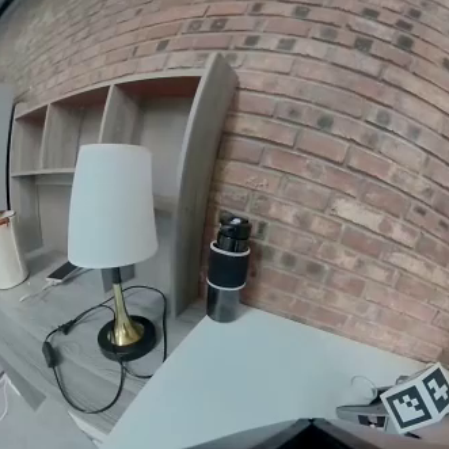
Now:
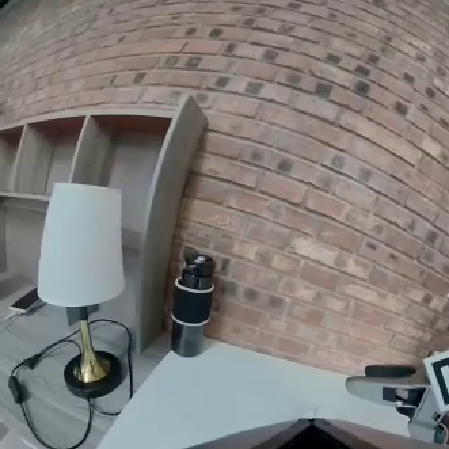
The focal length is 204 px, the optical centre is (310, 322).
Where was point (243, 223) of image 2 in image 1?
[281, 183]
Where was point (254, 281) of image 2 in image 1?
[292, 246]
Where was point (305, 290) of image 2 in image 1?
[346, 257]
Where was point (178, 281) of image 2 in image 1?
[213, 244]
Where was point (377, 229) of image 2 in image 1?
[427, 193]
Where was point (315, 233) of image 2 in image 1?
[358, 195]
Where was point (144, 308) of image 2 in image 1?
[179, 273]
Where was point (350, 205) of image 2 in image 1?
[397, 165]
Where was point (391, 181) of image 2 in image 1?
[442, 141]
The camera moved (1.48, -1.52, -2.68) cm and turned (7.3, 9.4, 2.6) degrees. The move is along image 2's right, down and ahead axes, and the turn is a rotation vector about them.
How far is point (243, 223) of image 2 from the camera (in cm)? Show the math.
Same point in image 1: (281, 183)
Lens distortion: too large to triangulate
Estimated depth ≈ 47.6 cm
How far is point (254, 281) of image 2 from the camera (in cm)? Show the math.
Same point in image 1: (292, 246)
Lens distortion: small
With the camera's turn undone = (292, 246) rotated by (-7.3, -9.4, -2.6) degrees = (256, 274)
Shift in y = 274 − 281 = -7 px, too small to triangulate
Estimated depth ≈ 54.1 cm
